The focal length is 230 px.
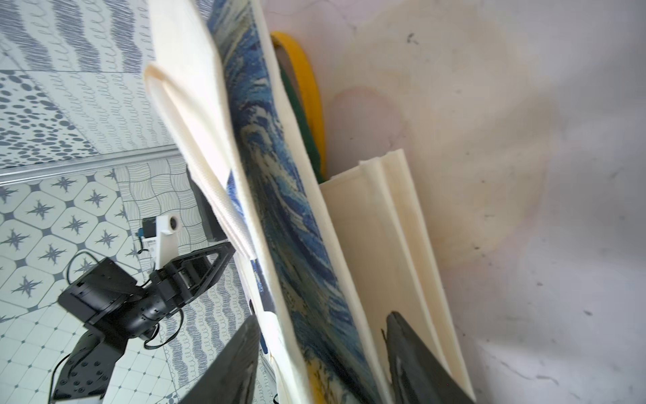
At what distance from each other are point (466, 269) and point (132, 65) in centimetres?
55.6

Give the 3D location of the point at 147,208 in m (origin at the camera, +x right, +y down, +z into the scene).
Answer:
(-0.553, 0.031, 0.724)

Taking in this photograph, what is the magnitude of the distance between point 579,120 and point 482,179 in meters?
0.04

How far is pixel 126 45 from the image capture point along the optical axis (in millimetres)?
359

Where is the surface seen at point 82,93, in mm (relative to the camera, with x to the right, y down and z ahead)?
(-445, -182, 422)

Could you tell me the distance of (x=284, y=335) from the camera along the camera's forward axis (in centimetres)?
8.3

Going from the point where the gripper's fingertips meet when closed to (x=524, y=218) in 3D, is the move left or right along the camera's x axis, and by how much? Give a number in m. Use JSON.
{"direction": "right", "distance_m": 0.090}

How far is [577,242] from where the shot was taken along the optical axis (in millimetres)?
89

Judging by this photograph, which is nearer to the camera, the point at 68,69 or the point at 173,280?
the point at 173,280

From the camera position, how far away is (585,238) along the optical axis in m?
0.09

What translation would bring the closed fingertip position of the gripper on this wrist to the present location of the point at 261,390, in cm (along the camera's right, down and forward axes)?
(-20.9, 59.1, 71.2)

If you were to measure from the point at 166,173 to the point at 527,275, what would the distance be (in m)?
0.91

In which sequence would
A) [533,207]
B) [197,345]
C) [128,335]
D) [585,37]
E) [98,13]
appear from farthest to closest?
[197,345], [128,335], [98,13], [533,207], [585,37]

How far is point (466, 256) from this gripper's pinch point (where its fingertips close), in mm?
89

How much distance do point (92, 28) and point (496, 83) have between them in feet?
1.59

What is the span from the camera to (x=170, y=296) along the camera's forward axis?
0.33 meters

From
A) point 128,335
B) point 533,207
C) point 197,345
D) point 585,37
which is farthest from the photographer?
point 197,345

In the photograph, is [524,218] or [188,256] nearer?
[524,218]

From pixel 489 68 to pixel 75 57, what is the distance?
53.9cm

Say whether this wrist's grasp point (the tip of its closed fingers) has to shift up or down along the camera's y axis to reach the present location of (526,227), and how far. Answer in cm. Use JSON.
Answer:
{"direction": "up", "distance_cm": 3.8}

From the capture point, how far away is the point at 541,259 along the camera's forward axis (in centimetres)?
9.9

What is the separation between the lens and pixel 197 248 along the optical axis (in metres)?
0.78

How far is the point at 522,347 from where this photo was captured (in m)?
0.11

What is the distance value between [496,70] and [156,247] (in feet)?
1.48

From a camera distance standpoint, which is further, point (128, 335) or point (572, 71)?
point (128, 335)

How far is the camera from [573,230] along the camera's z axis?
89 mm

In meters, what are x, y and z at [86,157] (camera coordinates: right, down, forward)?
(-0.673, -0.107, 0.652)
